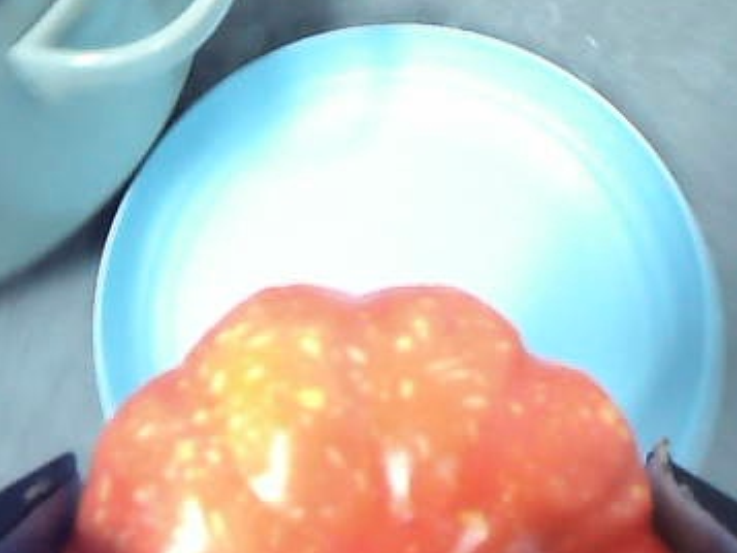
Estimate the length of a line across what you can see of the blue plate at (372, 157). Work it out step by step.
Physical size ≈ 19.5 cm
Edge pixels: (120, 207), (708, 259)
Size in pixels = √((708 − 120)² + (259 − 207)²) = 590 px
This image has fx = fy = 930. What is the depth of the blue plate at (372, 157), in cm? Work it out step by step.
Distance from the camera = focal length × physical size ÷ size in pixels = 930 × 19.5 ÷ 590 = 30.7 cm
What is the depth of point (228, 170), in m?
0.329
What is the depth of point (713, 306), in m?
0.305
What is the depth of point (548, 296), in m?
0.328
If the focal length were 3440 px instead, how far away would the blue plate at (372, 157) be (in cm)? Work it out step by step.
Distance from the camera = focal length × physical size ÷ size in pixels = 3440 × 19.5 ÷ 590 = 113.7 cm
